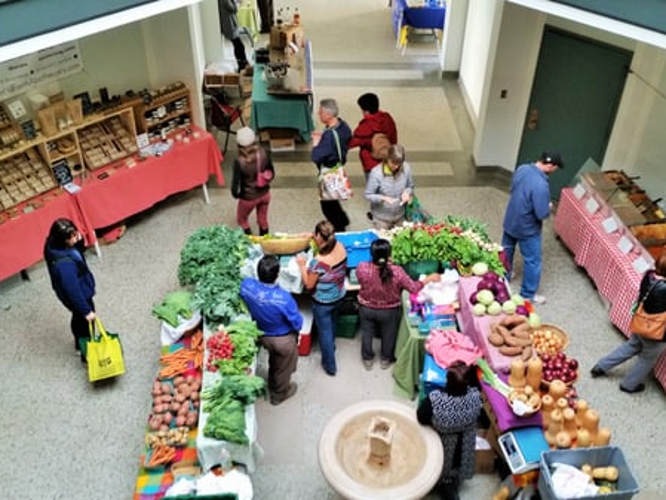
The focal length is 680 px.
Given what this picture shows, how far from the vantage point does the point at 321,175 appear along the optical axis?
8.50 metres

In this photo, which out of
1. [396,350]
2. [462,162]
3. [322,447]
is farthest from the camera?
[462,162]

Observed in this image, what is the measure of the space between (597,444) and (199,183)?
6458 mm

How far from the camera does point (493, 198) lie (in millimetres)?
10156

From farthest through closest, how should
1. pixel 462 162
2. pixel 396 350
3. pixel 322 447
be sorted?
pixel 462 162 > pixel 396 350 > pixel 322 447

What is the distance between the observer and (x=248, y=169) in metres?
8.17

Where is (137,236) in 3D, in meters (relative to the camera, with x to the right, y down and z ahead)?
(-2.61, -0.18, 9.34)

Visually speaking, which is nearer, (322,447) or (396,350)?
(322,447)

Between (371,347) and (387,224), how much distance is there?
5.59 feet

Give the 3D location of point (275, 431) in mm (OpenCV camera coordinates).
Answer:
(-562, 1768, 6741)

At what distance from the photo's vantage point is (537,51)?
9.38m

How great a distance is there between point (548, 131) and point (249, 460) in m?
6.56

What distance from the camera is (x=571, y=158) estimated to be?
9.60 metres

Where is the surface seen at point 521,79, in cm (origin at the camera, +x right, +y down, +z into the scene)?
(273, -247, 977)

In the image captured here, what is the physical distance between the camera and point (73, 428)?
6.83 m

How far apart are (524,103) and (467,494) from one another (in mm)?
5963

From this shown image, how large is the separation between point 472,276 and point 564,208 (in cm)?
266

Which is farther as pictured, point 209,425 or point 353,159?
point 353,159

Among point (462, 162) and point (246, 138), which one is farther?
point (462, 162)

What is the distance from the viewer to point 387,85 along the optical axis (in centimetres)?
1367

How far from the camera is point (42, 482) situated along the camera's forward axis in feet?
20.8

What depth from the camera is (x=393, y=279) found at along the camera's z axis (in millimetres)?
6698

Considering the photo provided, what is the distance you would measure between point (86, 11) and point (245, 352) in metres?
3.46
